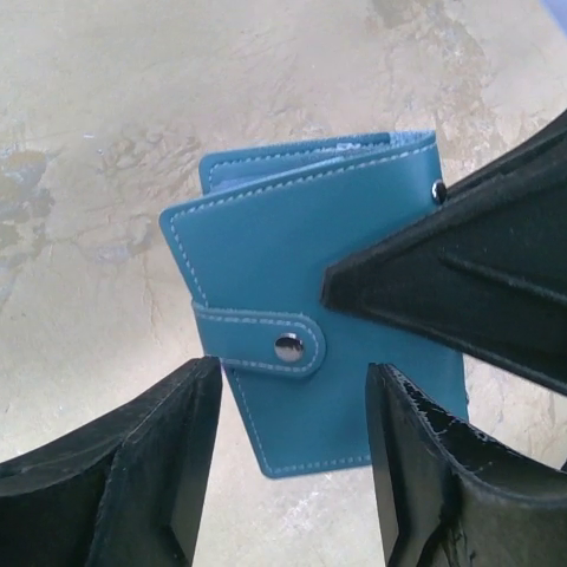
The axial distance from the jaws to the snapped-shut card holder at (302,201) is 32 millimetres.
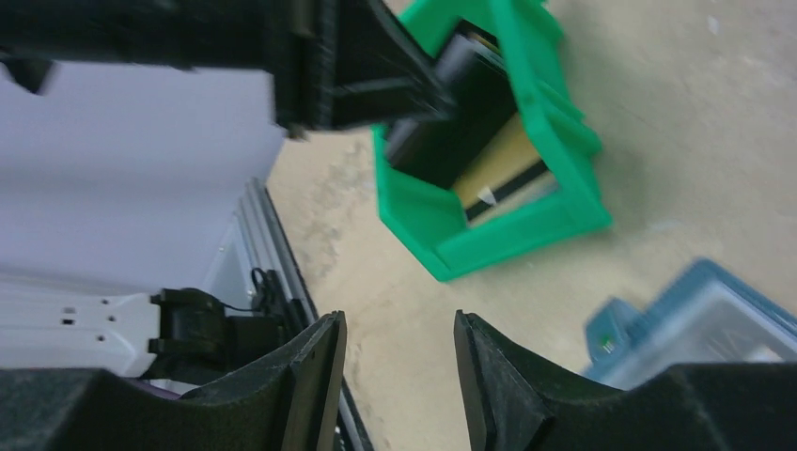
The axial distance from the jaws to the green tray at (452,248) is 92 millimetres.
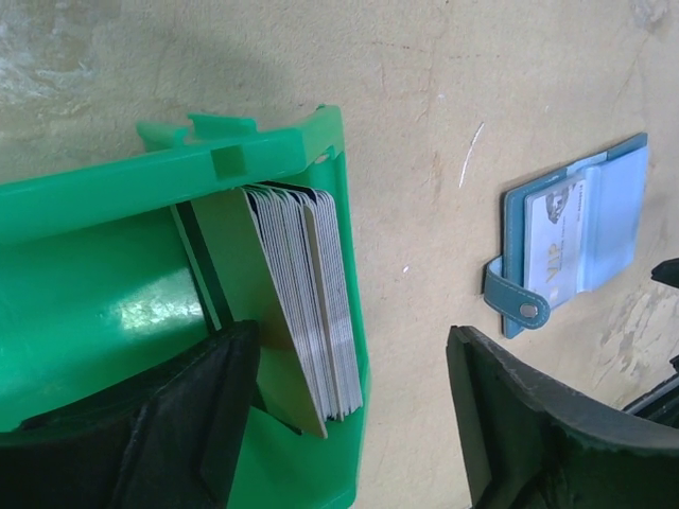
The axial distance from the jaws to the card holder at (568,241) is 127 millimetres.
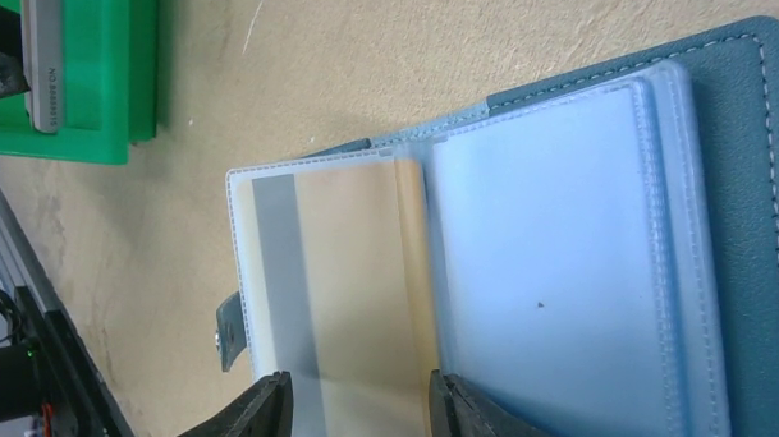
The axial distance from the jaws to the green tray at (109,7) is 156 millimetres.
